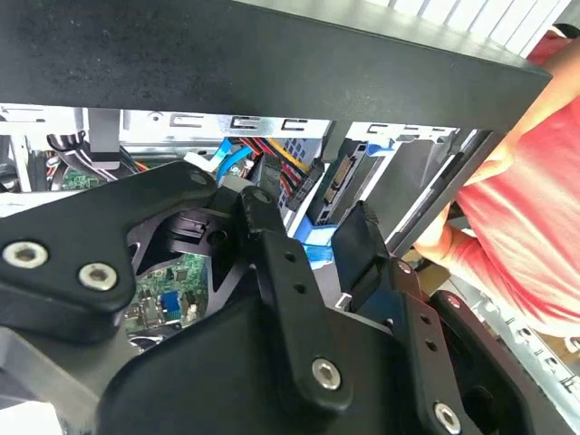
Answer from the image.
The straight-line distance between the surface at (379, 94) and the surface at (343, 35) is 3.6 centimetres.
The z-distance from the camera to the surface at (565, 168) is 60.5 centimetres.
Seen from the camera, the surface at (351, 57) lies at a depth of 13.1 centimetres.
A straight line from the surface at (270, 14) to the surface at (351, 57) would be 3.7 centimetres long.
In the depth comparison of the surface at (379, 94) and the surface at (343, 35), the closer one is the surface at (343, 35).
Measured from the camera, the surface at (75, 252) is 6.8 centimetres away.
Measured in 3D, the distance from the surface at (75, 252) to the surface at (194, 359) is 3.0 centimetres.
